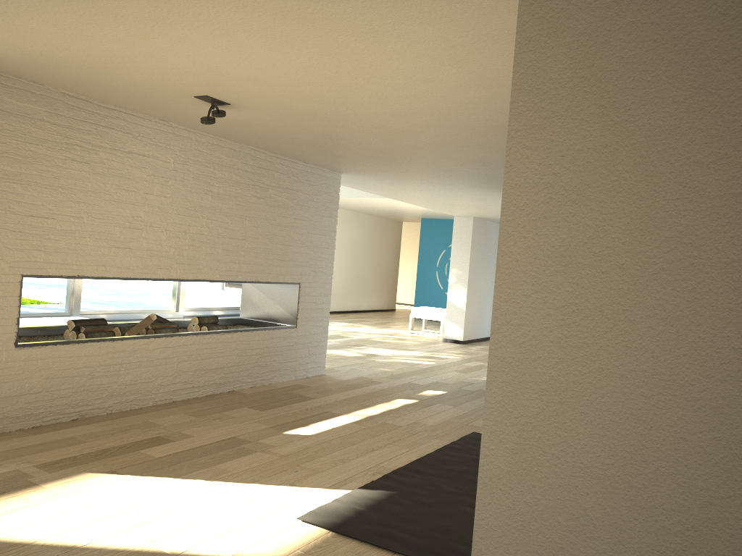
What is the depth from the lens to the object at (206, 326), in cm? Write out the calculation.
Edge pixels: (190, 329), (218, 325)
Actual size parallel to the image plane ≈ 23.5 cm
Apparent size = sqrt((218 - 190)^2 + (329 - 325)^2) = 28 px
Focal length ≈ 640 px
Distance from the camera = focal length * actual size / apparent size = 640 * 23.5 / 28 = 537.1 cm
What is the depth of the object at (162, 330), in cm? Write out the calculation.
Edge pixels: (146, 329), (178, 327)
Actual size parallel to the image plane ≈ 24.2 cm
Apparent size = sqrt((178 - 146)^2 + (329 - 327)^2) = 32 px
Distance from the camera = focal length * actual size / apparent size = 640 * 24.2 / 32 = 484.0 cm
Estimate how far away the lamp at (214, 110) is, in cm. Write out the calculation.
Edge pixels: (194, 96), (230, 105)
Actual size parallel to the image plane ≈ 21.0 cm
Apparent size = sqrt((230 - 194)^2 + (105 - 96)^2) = 37 px
Distance from the camera = focal length * actual size / apparent size = 640 * 21.0 / 37 = 363.2 cm
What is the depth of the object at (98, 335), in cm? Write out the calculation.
Edge pixels: (77, 337), (120, 333)
Actual size parallel to the image plane ≈ 29.0 cm
Apparent size = sqrt((120 - 77)^2 + (337 - 333)^2) = 43 px
Distance from the camera = focal length * actual size / apparent size = 640 * 29.0 / 43 = 431.6 cm
